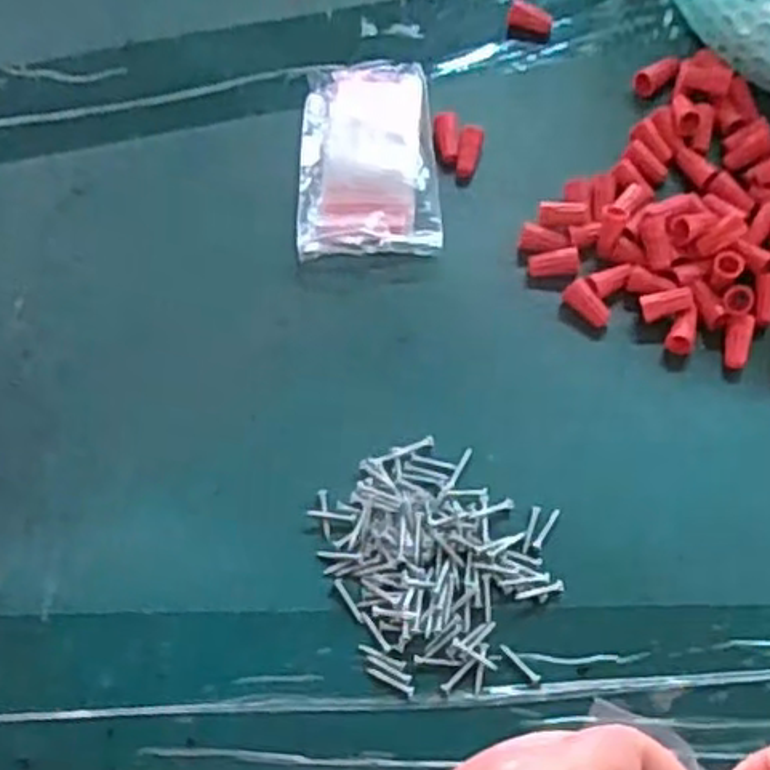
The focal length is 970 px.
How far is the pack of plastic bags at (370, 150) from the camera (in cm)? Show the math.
Edges: (372, 62), (372, 254)
Real size ≈ 9.2 cm
Apparent size = 254 - 62 = 192 px
Distance from the camera = focal length × real size / apparent size = 970 × 9.2 / 192 = 46.5 cm
